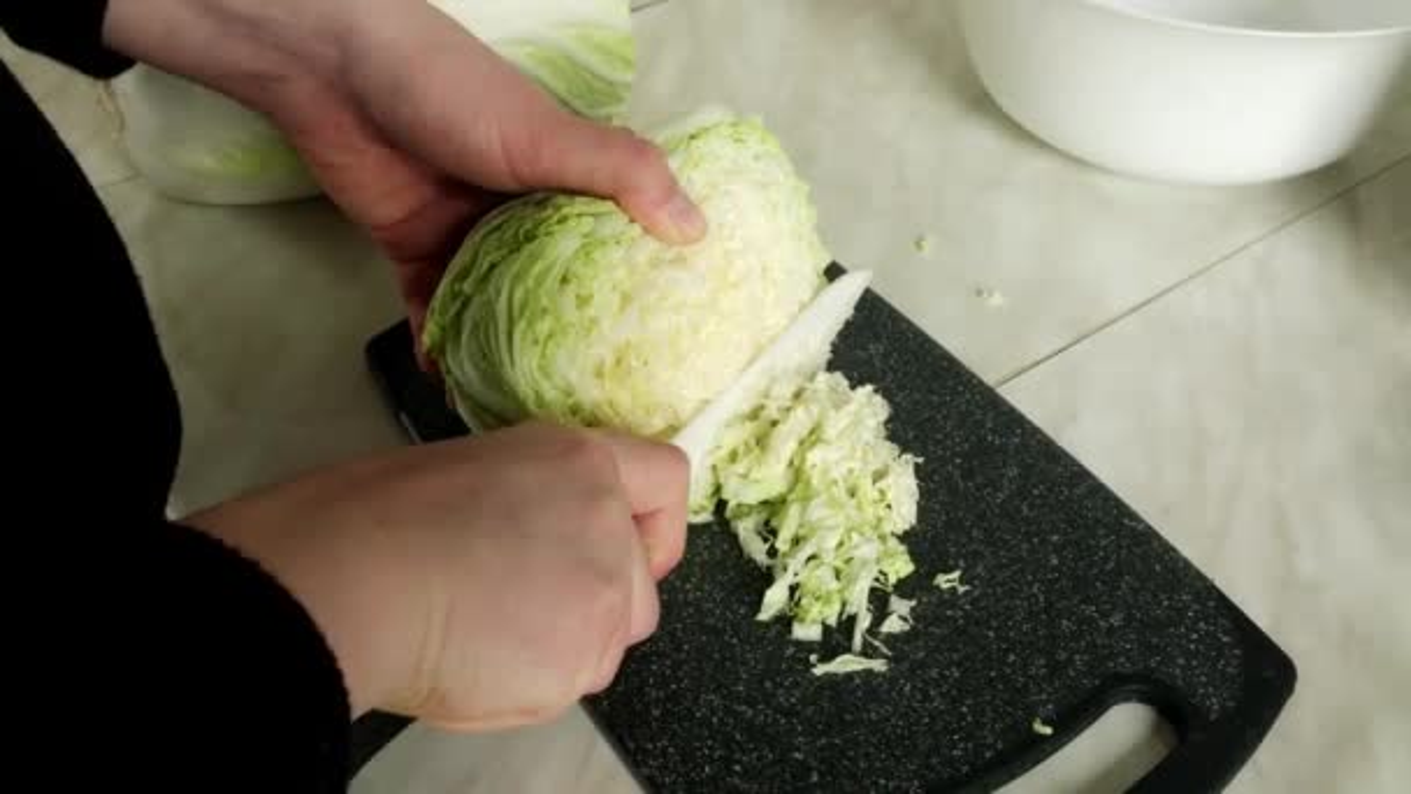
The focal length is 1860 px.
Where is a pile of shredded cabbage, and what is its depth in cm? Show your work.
Location: (818, 502)
Edge pixels: (790, 381), (862, 667)
Apparent size = sqrt((862 - 790)^2 + (667 - 381)^2) = 295 px
True size ≈ 10.5 cm
Distance = focal length * true size / apparent size = 1860 * 10.5 / 295 = 66.2 cm
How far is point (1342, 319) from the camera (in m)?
0.776
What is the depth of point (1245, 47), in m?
0.723
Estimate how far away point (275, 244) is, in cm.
80.9
